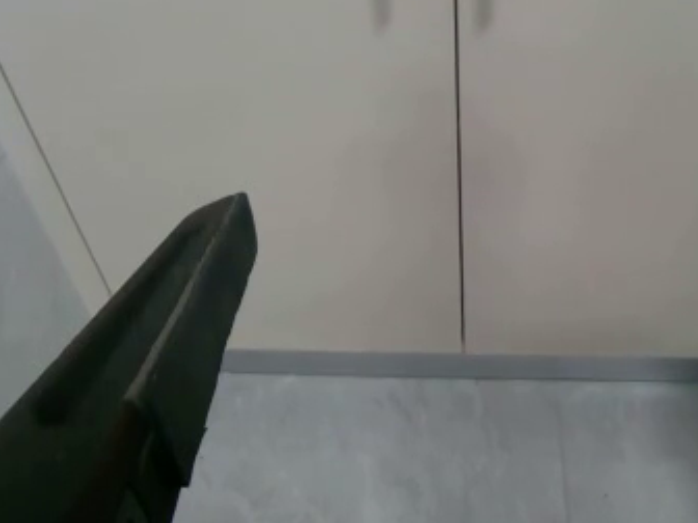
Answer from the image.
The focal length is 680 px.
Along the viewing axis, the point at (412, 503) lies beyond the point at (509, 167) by seven inches.
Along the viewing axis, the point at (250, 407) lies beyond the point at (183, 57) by twelve inches.
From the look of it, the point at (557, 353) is thirty-one inches from the camera.
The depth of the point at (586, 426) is thirty-two inches.
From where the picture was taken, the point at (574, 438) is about thirty-two inches away.
